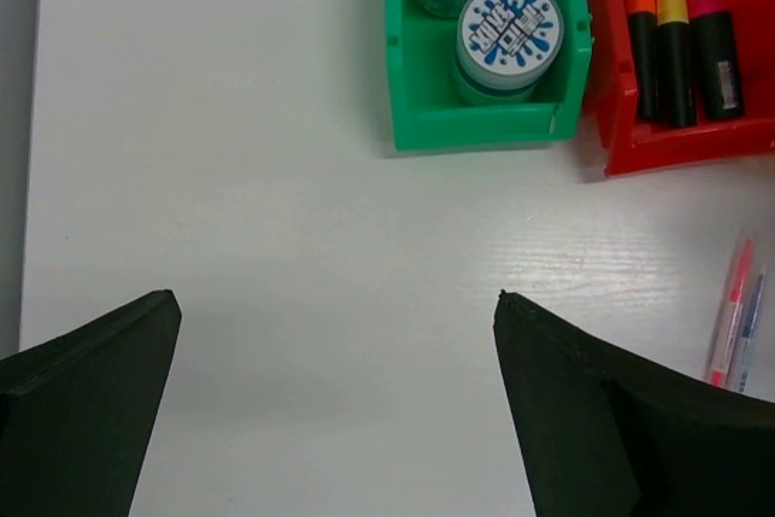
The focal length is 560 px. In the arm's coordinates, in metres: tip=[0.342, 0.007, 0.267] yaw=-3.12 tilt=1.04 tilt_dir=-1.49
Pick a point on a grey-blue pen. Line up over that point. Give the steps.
Grey-blue pen: pixel (745, 340)
Going straight down, the gripper lands at: (382, 316)
Gap right in the image: about 0.248 m
Gap up in the image: about -0.020 m
Image right, in the arm's axes = (cos(yaw), sin(yaw)) = (cos(-3.12), sin(-3.12)) = (-1.000, -0.022)
Image up, in the arm's axes = (-sin(yaw), cos(yaw)) = (0.022, -1.000)
Move = gap right * image right + gap up * image up = 0.248 * (-1.000, -0.022) + (-0.020) * (0.022, -1.000) = (-0.248, 0.015) m
Goal = tip + move = (0.342, 0.007) + (-0.248, 0.015) = (0.094, 0.022) m
Distance to move = sqrt((-0.248)^2 + 0.015^2) = 0.248 m
Lined up to begin with (within 0.02 m)? 0.248 >= 0.02, so no
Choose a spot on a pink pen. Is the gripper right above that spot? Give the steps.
Pink pen: pixel (730, 311)
Going straight down, the gripper lands at: (382, 316)
Gap right in the image: about 0.239 m
Gap up in the image: about -0.001 m
Image right, in the arm's axes = (cos(yaw), sin(yaw)) = (cos(-3.12), sin(-3.12)) = (-1.000, -0.022)
Image up, in the arm's axes = (-sin(yaw), cos(yaw)) = (0.022, -1.000)
Move = gap right * image right + gap up * image up = 0.239 * (-1.000, -0.022) + (-0.001) * (0.022, -1.000) = (-0.239, -0.004) m
Goal = tip + move = (0.342, 0.007) + (-0.239, -0.004) = (0.103, 0.003) m
Distance to move = sqrt((-0.239)^2 + (-0.004)^2) = 0.239 m
Lined up (within 0.02 m)? 0.239 >= 0.02, so no
